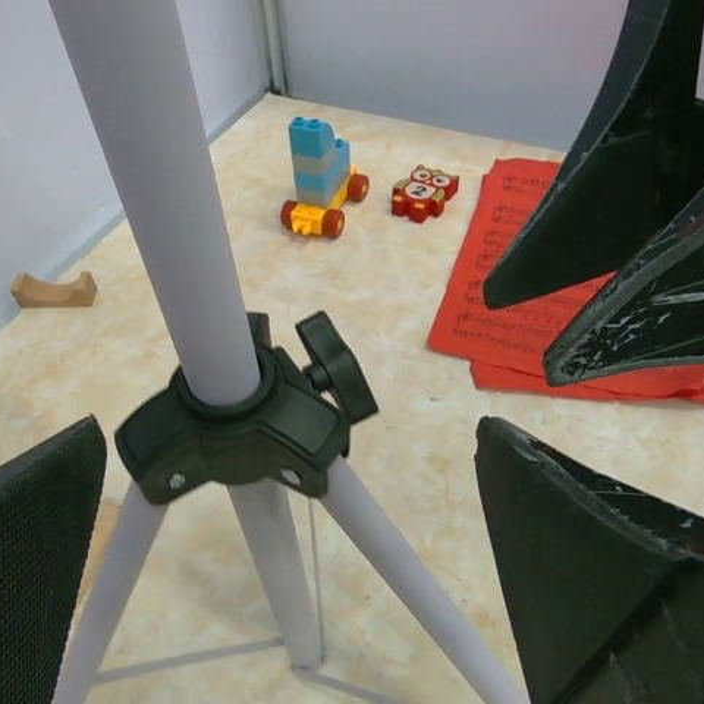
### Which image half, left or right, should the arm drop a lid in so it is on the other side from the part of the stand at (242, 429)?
right

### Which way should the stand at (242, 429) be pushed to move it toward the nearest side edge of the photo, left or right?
left

